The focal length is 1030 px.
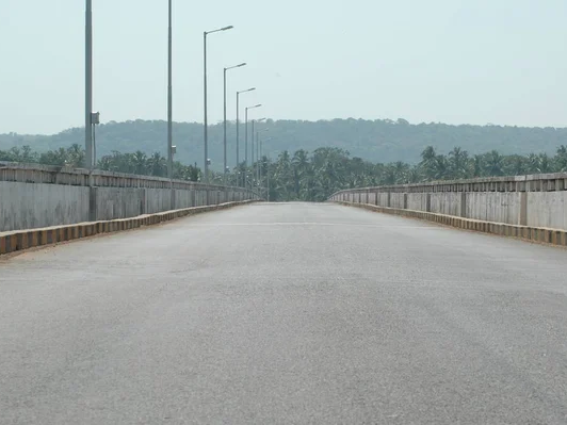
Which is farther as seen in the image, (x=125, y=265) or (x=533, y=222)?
(x=533, y=222)

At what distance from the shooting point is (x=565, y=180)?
67.2 ft

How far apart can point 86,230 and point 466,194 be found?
12.7 metres

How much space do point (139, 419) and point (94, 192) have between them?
20.3 m

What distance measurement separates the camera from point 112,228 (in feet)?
82.4

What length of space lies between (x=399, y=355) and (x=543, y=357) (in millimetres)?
973

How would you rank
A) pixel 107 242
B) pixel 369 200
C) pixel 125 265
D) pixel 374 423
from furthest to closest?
pixel 369 200 > pixel 107 242 > pixel 125 265 > pixel 374 423

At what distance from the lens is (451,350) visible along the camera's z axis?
7.13 m

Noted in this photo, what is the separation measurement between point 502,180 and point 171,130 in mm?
21119

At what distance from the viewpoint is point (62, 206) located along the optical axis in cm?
2203

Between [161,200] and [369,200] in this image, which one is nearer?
[161,200]

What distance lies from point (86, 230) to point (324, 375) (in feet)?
55.3

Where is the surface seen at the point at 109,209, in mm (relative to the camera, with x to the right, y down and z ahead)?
(-4544, -83, 26780)

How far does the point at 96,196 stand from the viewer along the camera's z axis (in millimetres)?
25108

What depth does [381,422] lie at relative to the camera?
5104mm

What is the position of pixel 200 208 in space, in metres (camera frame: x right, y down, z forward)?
(-3.86, -0.20, 48.01)

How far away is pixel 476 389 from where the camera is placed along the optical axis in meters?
5.90

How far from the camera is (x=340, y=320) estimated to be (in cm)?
854

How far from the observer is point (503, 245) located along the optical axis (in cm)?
1933

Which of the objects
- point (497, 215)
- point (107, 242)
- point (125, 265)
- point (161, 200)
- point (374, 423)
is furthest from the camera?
point (161, 200)

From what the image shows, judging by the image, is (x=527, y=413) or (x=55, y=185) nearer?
(x=527, y=413)

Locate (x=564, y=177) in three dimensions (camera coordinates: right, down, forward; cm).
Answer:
(560, -70, 2047)

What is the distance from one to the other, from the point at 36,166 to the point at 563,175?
10.5 metres
